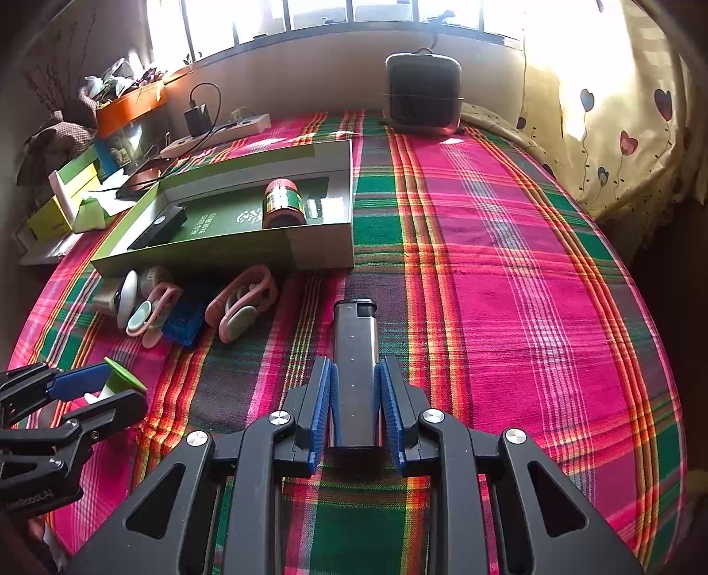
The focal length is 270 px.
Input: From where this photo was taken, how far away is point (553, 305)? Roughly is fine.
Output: around 0.14 meters
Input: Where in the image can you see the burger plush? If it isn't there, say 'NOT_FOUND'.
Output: NOT_FOUND
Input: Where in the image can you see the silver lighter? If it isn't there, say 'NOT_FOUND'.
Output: (355, 354)
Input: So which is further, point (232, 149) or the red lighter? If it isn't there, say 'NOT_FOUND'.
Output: NOT_FOUND
